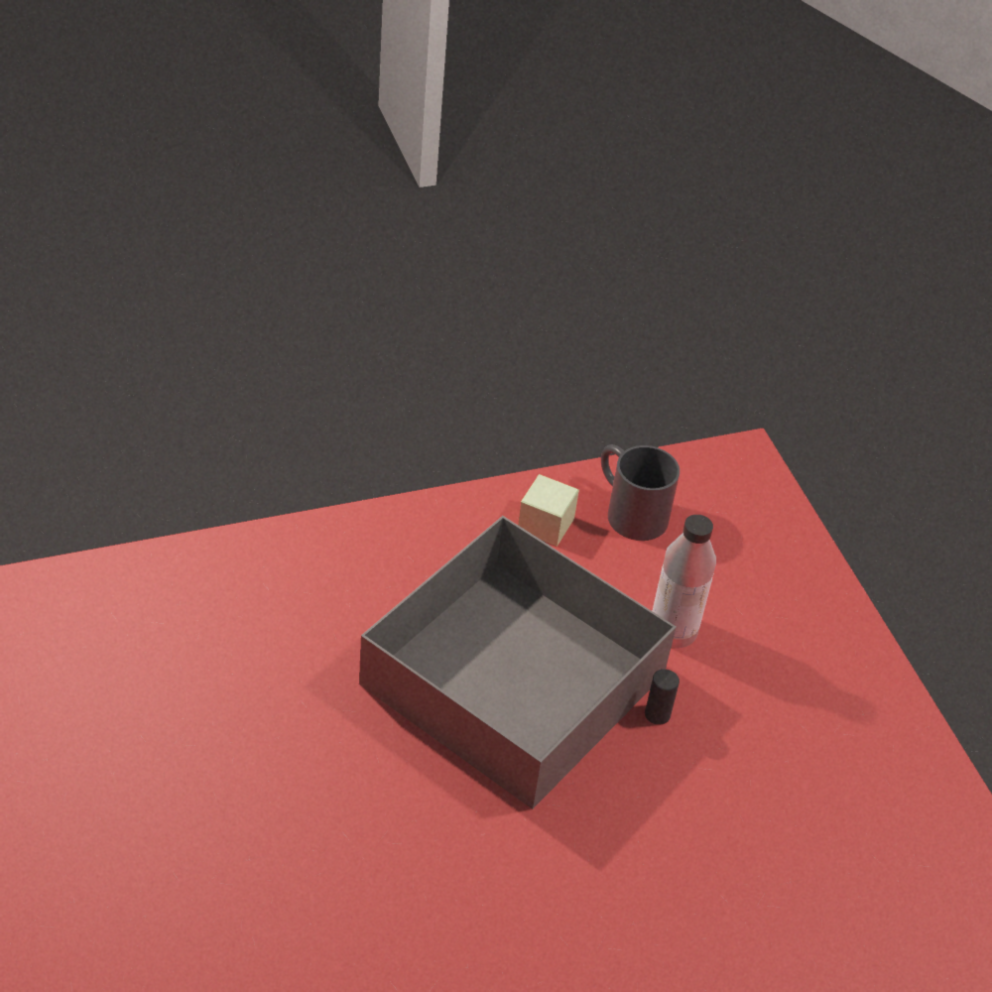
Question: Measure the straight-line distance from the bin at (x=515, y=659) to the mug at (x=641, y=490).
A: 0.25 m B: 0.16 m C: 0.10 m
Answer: A

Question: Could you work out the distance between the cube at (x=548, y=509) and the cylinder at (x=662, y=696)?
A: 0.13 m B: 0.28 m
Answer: B

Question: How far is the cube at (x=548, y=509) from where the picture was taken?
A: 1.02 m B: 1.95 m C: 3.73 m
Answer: B

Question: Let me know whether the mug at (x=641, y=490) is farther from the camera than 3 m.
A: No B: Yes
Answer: A

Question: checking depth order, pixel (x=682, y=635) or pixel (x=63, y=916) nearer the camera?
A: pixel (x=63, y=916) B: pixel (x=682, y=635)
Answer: A

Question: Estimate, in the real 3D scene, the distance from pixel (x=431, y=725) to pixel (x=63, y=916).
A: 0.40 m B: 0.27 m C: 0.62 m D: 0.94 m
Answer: A

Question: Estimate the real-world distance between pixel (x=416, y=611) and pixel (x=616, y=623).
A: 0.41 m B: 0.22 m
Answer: B

